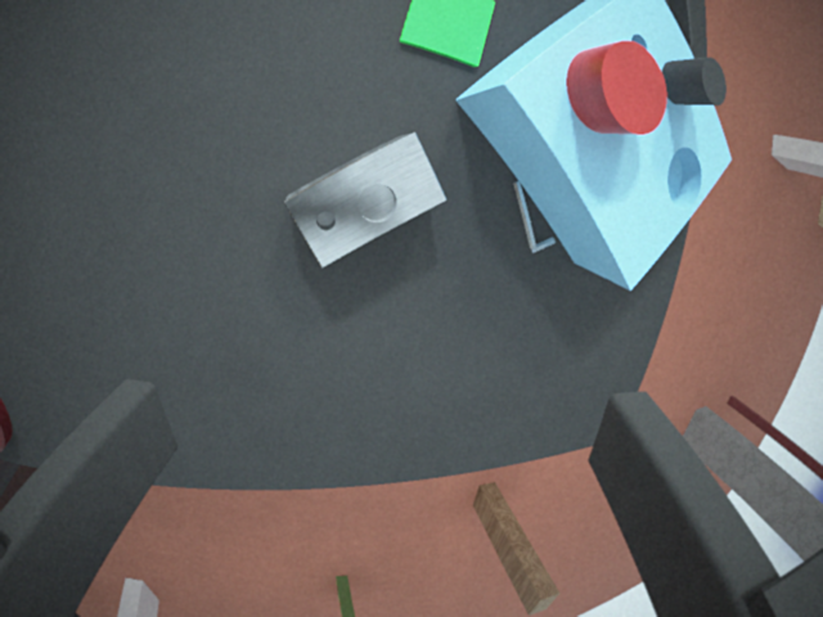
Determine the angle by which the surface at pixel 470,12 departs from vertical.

90 degrees

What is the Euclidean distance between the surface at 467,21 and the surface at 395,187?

12.3 cm

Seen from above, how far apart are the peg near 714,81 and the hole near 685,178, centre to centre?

6.6 cm

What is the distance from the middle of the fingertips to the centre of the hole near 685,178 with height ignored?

23.6 cm

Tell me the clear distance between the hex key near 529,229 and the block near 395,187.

6.0 cm

